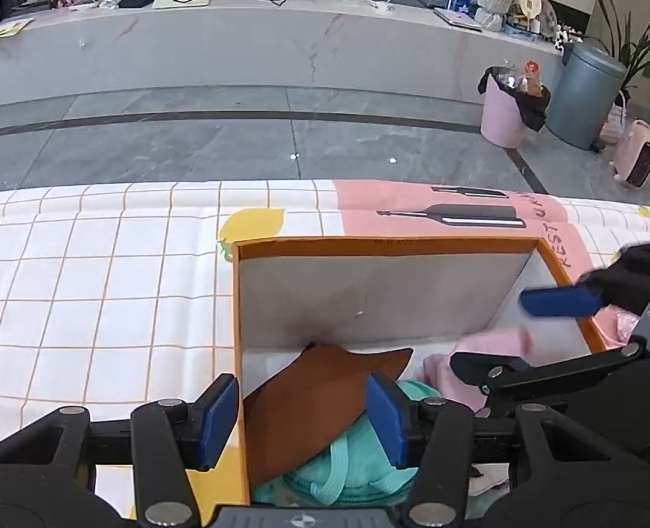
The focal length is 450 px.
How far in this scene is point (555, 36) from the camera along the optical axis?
157.6cm

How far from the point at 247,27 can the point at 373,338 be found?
1.355 metres

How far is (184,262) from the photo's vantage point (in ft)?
1.239

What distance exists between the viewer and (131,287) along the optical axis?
351 mm

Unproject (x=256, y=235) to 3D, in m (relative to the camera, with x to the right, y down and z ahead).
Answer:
(-0.062, -0.026, 0.411)

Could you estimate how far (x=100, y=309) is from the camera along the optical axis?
1.089ft

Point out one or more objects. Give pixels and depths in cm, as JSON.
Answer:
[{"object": "orange-rimmed box", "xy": [385, 242], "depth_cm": 27.3}, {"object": "teal garment", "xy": [349, 476], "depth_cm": 21.7}, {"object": "brown cloth", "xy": [317, 415], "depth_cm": 25.0}, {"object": "lemon-print tablecloth", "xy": [59, 296], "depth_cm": 33.3}]

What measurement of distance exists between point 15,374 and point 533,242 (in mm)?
392

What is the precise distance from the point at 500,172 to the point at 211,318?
48.42 inches

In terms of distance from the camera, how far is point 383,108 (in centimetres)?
151.4

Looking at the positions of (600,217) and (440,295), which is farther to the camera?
(600,217)

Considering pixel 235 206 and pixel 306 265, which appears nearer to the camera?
pixel 306 265

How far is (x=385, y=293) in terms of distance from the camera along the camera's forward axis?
30.7 centimetres

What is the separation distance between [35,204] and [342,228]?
323mm

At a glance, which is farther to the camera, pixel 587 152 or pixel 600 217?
pixel 587 152

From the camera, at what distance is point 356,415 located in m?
0.243

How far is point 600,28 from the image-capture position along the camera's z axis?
1664 millimetres

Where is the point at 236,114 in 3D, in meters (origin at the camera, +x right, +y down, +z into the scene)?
(-0.279, -0.480, 1.374)
